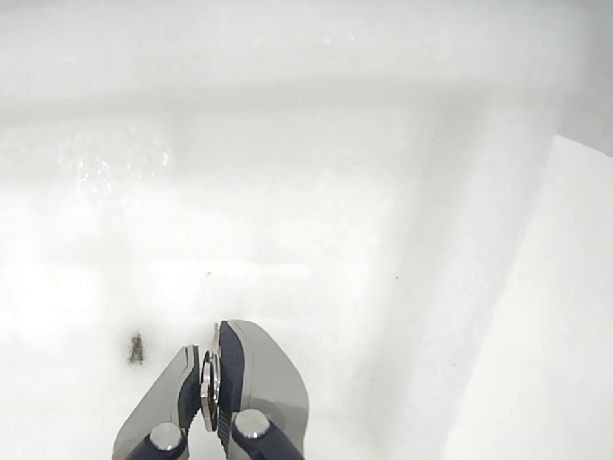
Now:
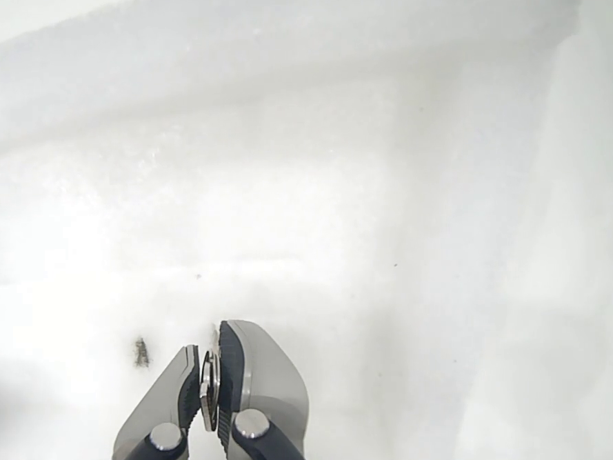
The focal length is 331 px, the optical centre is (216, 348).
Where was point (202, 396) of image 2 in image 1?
on the gripper
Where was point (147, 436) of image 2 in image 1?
on the gripper
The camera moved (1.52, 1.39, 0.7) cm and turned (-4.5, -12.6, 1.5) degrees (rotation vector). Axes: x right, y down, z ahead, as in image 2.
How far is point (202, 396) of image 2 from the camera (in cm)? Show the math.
In image 1: it moves with the camera, so can't triangulate
Estimated depth ≈ 11.5 cm
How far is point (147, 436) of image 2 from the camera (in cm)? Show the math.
In image 1: it moves with the camera, so can't triangulate
Estimated depth ≈ 8.6 cm
